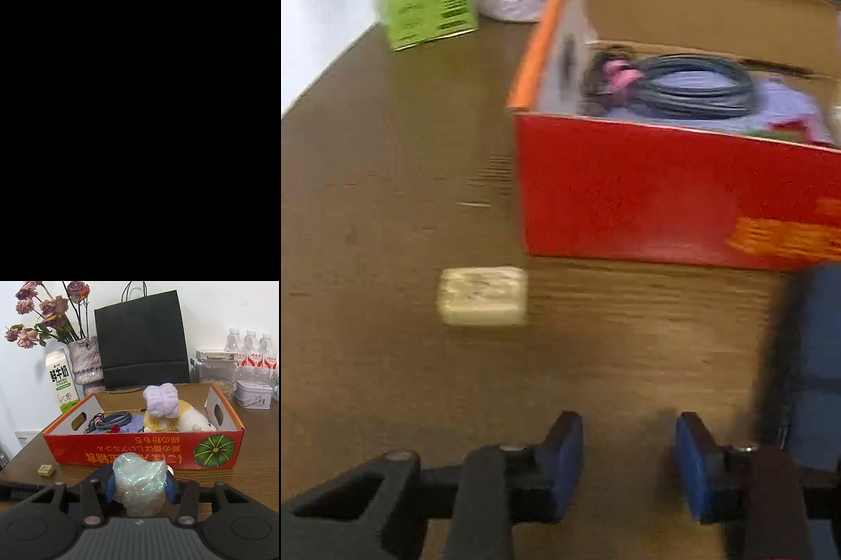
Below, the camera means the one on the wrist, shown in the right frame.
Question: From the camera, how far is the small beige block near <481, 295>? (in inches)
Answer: I'd estimate 7.6 in.

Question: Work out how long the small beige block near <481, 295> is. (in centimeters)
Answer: Looks like 3.5 cm.

